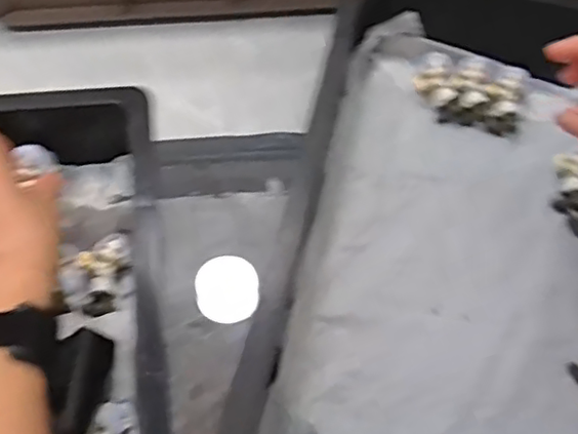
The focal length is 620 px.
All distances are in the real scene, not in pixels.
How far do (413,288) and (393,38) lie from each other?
23.2cm

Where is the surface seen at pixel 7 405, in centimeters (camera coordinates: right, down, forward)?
(-14.0, 9.5, 30.0)

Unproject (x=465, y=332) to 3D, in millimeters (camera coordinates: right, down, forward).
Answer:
(129, 87, 451)

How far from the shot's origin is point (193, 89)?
22.14 inches

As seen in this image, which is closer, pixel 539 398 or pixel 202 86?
pixel 539 398

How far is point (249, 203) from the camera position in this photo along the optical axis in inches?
19.62

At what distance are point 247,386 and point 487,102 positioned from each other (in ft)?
1.112

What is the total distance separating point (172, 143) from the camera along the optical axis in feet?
1.731

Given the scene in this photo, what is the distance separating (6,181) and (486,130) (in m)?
0.388

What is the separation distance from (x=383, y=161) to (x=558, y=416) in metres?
0.235

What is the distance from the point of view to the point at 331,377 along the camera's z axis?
1.402 feet

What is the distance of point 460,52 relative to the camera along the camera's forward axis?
0.564 m

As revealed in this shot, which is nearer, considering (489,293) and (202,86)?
(489,293)

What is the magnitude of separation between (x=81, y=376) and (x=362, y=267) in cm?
21.8

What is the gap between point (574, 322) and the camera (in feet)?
1.481

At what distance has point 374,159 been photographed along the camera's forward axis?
52.6 centimetres

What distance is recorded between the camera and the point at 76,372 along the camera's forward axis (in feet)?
1.200

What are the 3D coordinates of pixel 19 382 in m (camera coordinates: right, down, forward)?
(-0.139, 0.086, 0.312)

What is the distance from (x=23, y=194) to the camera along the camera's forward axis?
0.385 meters
